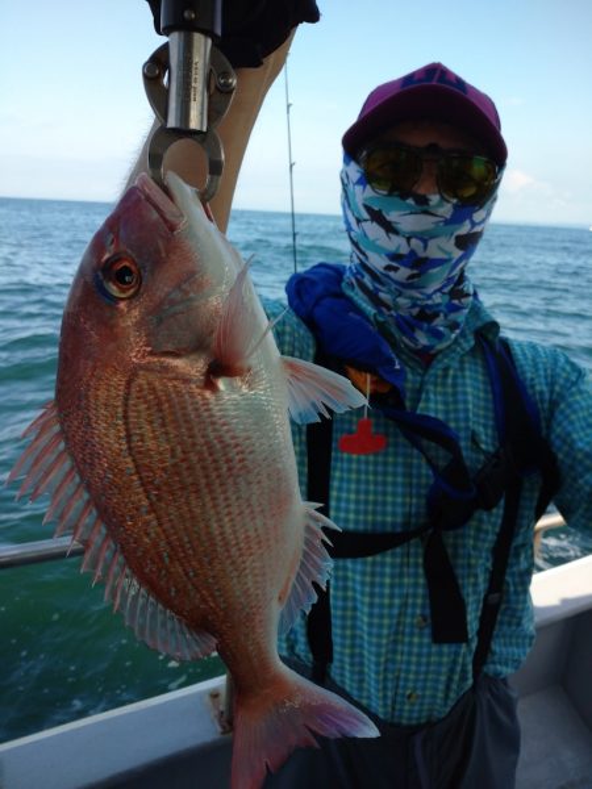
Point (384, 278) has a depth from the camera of 90.3 centimeters.
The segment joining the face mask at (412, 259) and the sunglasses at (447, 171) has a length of 9.9 centimeters.
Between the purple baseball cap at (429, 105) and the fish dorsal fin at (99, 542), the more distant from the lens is the purple baseball cap.
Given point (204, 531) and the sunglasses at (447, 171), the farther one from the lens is the sunglasses at (447, 171).
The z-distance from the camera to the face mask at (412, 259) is 88.9 centimeters.
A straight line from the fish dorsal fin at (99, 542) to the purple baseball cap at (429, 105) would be 55.0 centimeters long.
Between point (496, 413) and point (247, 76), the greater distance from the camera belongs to point (496, 413).
